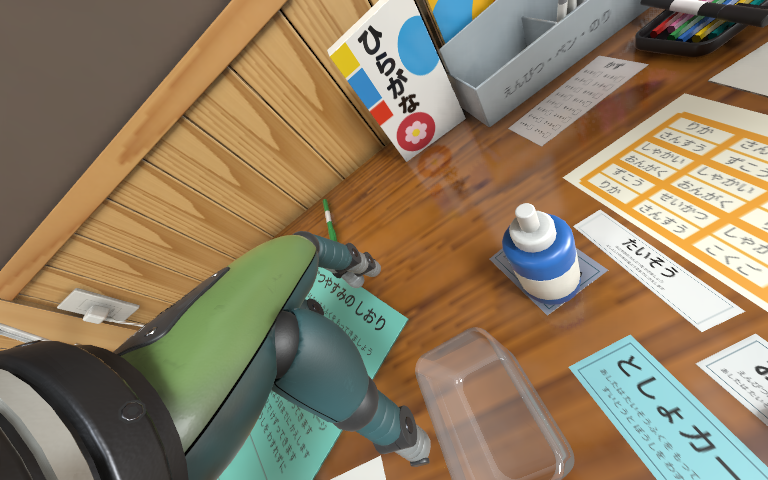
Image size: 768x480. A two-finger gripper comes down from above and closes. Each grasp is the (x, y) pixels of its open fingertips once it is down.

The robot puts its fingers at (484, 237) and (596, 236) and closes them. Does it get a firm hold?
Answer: Yes

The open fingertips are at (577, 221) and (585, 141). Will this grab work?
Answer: No

